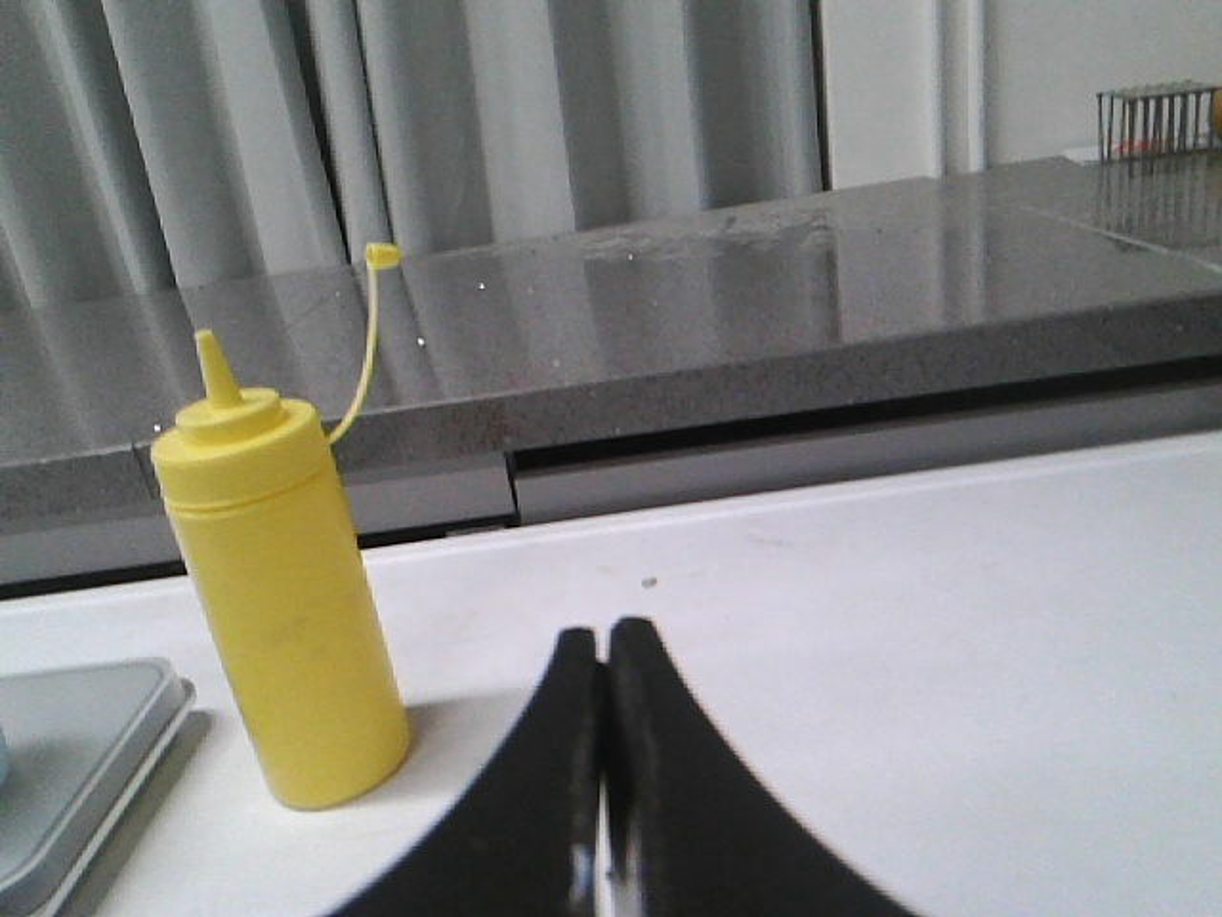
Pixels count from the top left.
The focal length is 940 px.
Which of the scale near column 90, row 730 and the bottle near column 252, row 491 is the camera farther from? the scale
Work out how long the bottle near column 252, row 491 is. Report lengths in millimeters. 197 millimeters
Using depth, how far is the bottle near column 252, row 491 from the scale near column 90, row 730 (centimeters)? 16.5 centimeters
